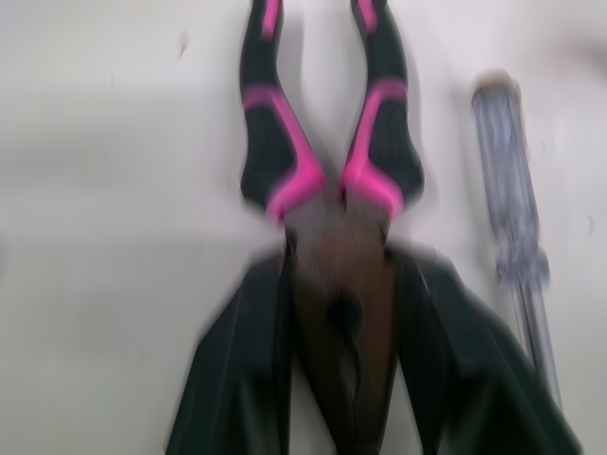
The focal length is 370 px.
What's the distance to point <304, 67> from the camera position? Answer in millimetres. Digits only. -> 138
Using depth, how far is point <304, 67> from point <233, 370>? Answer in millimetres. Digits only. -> 115
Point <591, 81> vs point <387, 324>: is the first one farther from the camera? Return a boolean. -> True
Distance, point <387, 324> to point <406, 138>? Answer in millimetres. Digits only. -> 52
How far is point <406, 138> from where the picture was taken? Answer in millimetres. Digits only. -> 102
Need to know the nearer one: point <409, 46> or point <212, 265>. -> point <212, 265>
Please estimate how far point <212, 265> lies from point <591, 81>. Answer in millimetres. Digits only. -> 146
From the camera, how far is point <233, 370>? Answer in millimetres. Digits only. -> 59
